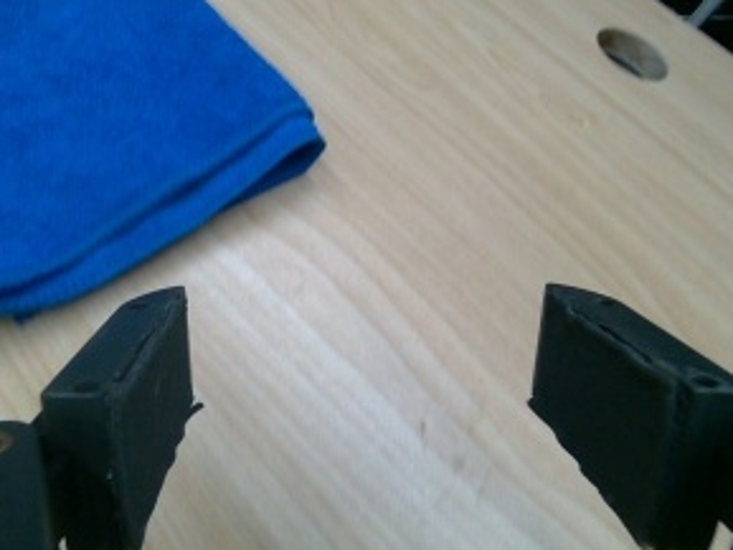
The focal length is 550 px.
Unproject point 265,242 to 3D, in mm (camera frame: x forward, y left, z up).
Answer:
(202, 38, 12)

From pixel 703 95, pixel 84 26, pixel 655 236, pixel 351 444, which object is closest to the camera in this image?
pixel 351 444

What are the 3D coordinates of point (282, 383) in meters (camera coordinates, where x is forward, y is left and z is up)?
(0.176, 0.027, -0.035)

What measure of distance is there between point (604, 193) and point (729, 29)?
2.013 meters

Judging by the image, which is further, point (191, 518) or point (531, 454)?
point (531, 454)

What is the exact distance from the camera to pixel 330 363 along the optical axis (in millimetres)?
185

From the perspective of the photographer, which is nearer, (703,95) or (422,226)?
(422,226)

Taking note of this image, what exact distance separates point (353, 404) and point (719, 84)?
34.5 centimetres

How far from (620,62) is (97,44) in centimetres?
30.4

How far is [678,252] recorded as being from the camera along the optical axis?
0.898 feet

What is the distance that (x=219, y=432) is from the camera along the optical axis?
16.1cm

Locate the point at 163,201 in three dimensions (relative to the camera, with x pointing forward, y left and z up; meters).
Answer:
(0.181, 0.068, 0.025)

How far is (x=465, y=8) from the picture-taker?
332 millimetres

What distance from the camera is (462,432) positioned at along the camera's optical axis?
0.616 feet

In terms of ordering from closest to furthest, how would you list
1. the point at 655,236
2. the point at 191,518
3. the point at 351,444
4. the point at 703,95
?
the point at 191,518 → the point at 351,444 → the point at 655,236 → the point at 703,95

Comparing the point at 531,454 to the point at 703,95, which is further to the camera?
the point at 703,95

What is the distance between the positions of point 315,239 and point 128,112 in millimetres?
82

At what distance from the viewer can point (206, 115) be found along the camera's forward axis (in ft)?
0.649

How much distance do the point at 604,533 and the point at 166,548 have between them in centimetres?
13.8

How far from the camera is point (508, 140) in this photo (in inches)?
10.95

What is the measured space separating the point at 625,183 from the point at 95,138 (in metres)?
0.246

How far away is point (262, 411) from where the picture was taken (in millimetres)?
169

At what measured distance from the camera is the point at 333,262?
0.680ft
